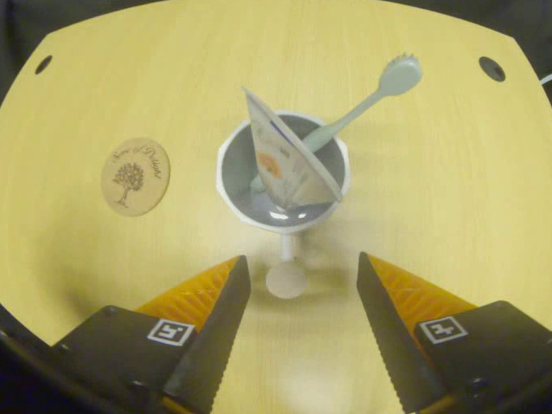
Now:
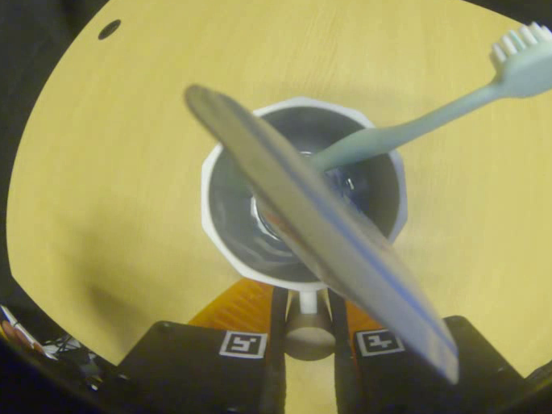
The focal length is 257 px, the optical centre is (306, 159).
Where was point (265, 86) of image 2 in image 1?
[149, 96]
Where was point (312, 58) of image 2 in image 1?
[186, 68]
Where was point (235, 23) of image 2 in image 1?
[135, 48]
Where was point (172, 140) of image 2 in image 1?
[86, 146]
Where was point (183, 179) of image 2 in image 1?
[92, 175]
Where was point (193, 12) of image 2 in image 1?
[108, 43]
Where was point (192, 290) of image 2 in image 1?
[103, 266]
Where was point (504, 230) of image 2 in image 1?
[376, 193]
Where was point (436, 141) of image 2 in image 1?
hidden
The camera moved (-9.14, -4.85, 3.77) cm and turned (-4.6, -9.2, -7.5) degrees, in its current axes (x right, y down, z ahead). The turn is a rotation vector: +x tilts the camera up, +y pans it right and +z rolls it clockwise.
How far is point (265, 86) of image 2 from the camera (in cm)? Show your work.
Same point in image 1: (149, 96)
Lens distortion: too large to triangulate
Estimated depth: about 24.0 cm
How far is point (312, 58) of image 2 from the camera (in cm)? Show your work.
Same point in image 1: (186, 68)
Lens distortion: too large to triangulate
Estimated depth: about 24.8 cm
